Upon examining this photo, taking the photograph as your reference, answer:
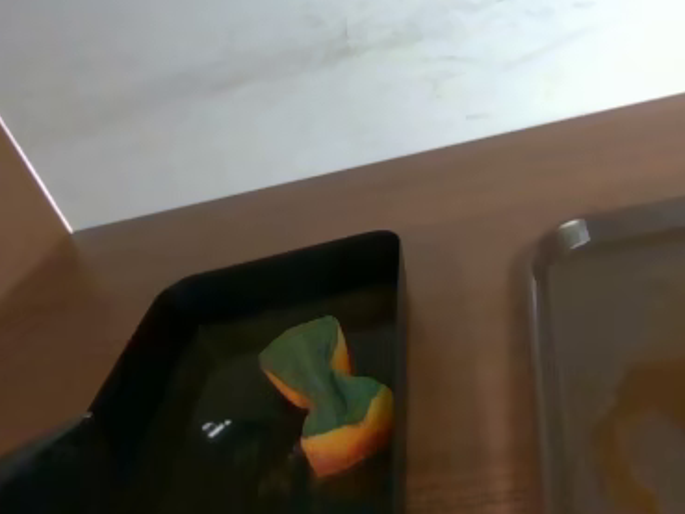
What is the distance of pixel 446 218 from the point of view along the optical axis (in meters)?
0.487

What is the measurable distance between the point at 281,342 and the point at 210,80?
36.8 cm

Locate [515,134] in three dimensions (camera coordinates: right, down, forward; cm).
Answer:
(17.1, -12.1, 57.7)

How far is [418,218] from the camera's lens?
50.2 centimetres

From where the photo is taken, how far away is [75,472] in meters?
0.095

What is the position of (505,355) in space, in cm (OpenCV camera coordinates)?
(9.3, 5.6, 33.6)

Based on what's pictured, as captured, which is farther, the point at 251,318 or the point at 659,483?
the point at 251,318

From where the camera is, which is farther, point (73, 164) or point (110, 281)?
point (73, 164)

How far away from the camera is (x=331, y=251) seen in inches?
17.09

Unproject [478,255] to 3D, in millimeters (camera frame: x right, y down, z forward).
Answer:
(98, -1, 428)

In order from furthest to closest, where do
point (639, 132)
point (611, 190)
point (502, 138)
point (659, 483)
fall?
point (502, 138) → point (639, 132) → point (611, 190) → point (659, 483)

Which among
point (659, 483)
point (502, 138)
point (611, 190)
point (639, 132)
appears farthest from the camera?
point (502, 138)

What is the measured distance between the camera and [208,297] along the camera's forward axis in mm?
465

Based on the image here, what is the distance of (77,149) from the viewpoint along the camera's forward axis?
2.344ft

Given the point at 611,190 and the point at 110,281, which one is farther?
the point at 110,281

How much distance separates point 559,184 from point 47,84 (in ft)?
1.797

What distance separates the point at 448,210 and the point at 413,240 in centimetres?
4.6

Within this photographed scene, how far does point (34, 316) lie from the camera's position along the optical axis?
601mm

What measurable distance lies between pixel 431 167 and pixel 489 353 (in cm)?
27.2

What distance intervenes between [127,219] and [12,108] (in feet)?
0.557

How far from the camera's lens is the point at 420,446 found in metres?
0.308

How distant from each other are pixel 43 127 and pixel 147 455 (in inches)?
18.79

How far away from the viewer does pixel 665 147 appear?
0.460m
